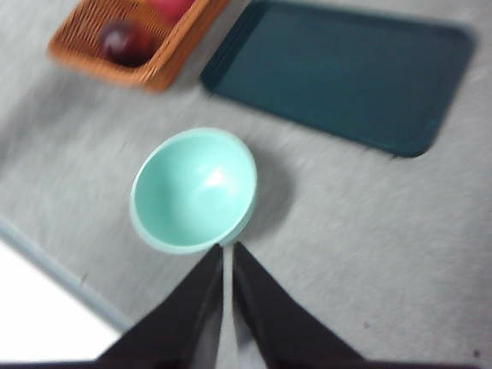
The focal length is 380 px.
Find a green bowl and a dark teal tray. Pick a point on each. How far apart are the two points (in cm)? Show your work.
Green bowl: at (195, 186), depth ≈ 39.9 cm
Dark teal tray: at (369, 79), depth ≈ 39.8 cm
Gap across the image ≈ 21.1 cm
Depth gap = 39.9 − 39.8 = 0.1 cm
Total distance = √(gap across the image² + depth gap²) = √(21.1² + 0.1²) = 21.1 cm
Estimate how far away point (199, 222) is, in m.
0.382
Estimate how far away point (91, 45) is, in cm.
54.4
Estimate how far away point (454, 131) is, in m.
0.349
